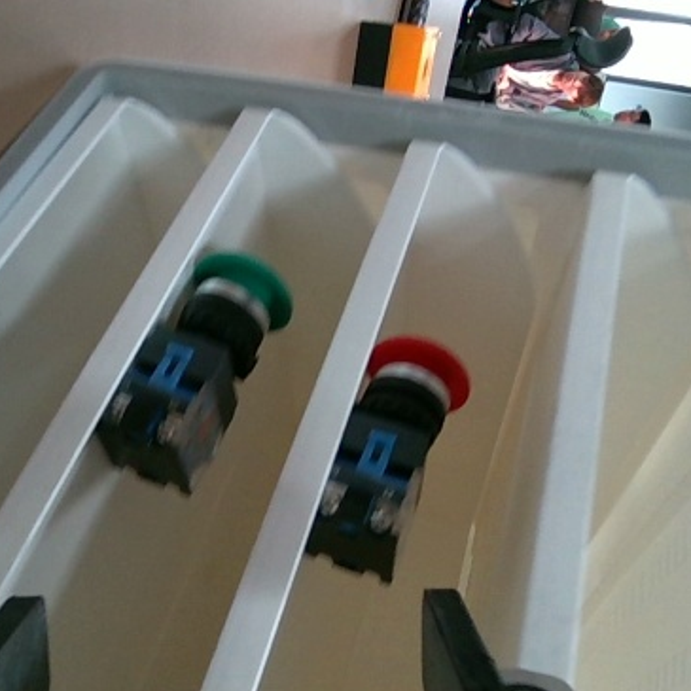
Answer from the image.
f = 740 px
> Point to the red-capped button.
(402, 447)
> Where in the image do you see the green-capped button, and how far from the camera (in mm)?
(205, 370), 226 mm
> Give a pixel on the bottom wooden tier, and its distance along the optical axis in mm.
This photo doesn't show any bottom wooden tier.
